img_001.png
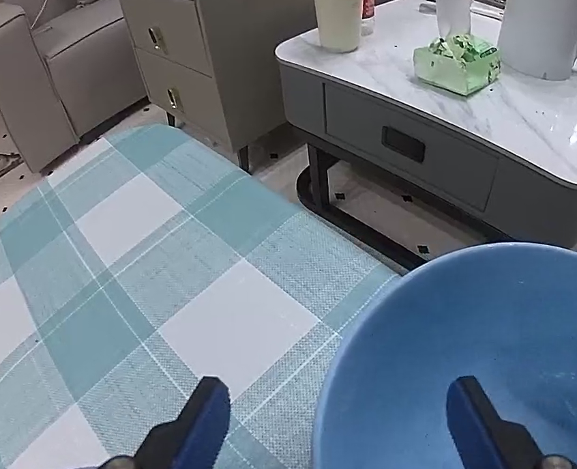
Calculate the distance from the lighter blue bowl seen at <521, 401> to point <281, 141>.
around 99.9 cm

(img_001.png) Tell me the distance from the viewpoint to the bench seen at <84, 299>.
around 28.2 cm

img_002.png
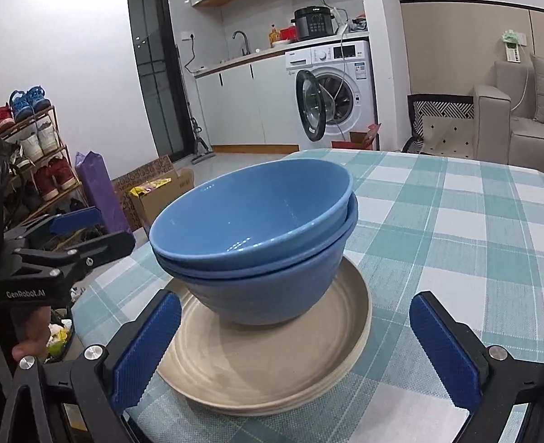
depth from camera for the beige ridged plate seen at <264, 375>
around 19.1 cm

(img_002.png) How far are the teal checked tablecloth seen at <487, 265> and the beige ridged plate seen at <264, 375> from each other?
around 26.4 cm

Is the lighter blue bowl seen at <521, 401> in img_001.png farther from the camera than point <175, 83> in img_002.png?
nope

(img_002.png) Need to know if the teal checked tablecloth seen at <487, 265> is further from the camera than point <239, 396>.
yep

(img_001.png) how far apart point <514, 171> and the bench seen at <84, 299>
around 49.2 cm

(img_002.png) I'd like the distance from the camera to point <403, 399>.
around 15.9 cm

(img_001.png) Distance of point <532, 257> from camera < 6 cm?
nope

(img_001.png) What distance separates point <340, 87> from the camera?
around 62.2 cm

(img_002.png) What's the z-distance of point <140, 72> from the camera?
around 212.8 cm

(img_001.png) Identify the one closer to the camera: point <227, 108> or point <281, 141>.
point <227, 108>

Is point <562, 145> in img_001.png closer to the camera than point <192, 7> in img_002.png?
yep

